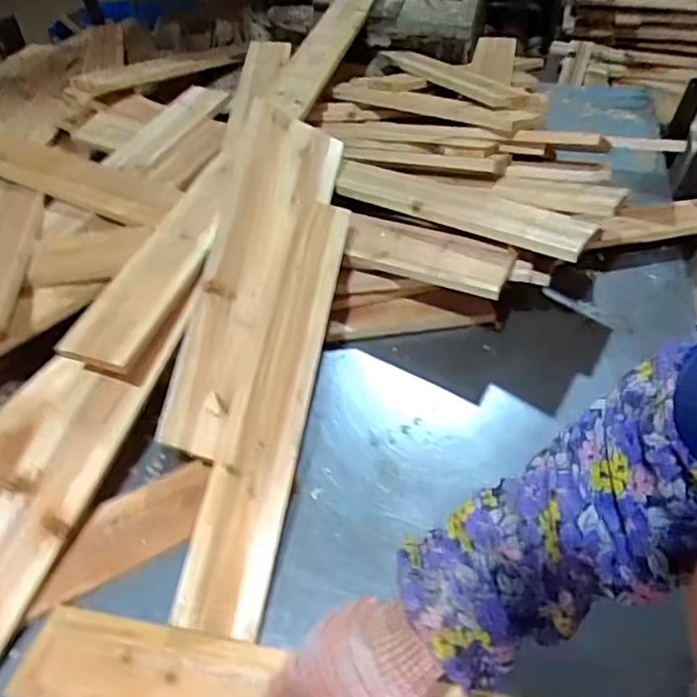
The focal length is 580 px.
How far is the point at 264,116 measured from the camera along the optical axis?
0.780 meters

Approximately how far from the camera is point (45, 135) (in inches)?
41.72

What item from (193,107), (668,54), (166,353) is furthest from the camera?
(668,54)

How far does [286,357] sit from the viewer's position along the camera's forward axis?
0.673 m

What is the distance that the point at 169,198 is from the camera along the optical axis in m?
0.814

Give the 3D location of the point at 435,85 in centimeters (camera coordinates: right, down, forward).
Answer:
(15.3, -46.3, 102.7)

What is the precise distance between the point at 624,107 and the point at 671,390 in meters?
1.038

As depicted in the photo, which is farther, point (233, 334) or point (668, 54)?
point (668, 54)

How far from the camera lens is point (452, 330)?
79.0cm

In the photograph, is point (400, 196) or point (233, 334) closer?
point (233, 334)

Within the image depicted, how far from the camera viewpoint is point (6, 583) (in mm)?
535

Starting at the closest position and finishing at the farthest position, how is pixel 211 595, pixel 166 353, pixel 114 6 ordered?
pixel 211 595
pixel 166 353
pixel 114 6

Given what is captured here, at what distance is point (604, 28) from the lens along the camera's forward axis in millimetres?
2002

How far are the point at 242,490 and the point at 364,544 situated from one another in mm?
136

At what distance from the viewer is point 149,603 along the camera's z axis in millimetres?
576

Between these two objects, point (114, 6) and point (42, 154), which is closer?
point (42, 154)

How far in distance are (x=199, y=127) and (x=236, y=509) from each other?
680mm

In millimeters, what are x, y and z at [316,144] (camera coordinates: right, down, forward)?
(-42, -264, 754)

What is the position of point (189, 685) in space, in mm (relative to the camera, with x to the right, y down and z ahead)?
(-135, 285, 493)

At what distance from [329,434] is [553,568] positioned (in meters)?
0.347

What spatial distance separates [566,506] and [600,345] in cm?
47.4

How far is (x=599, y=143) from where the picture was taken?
0.831 metres

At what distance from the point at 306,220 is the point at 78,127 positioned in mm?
591
